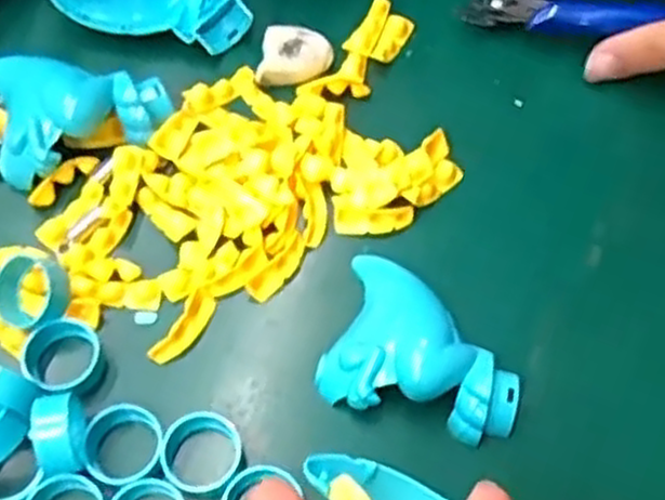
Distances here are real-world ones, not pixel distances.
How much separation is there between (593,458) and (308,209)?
0.445 ft

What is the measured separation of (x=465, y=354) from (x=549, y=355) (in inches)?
1.54

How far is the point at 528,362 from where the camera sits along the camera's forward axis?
0.948 feet

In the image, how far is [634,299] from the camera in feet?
0.987

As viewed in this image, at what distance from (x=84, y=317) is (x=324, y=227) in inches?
3.63

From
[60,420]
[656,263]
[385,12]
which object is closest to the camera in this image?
[60,420]

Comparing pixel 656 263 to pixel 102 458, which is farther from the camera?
pixel 656 263

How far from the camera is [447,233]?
310 mm

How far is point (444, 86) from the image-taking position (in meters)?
0.343

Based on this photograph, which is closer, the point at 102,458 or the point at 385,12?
the point at 102,458

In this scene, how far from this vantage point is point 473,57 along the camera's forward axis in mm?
348

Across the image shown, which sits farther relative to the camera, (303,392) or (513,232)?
(513,232)

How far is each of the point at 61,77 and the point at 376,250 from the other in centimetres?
13.7

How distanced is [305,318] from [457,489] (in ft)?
0.263

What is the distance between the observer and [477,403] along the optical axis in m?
0.264

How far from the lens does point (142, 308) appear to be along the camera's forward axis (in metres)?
0.294

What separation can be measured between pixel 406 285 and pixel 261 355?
58 millimetres

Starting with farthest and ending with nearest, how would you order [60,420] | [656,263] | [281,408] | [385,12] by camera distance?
[385,12], [656,263], [281,408], [60,420]

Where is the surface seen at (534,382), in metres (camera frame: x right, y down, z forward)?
(0.072, 0.047, 0.286)

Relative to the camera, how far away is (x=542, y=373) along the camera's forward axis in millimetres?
288

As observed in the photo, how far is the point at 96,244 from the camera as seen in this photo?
11.92 inches

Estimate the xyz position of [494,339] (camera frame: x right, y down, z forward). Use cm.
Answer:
(5.9, 3.3, 29.2)

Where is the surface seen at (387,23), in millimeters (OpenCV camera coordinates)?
(24, -97, 352)
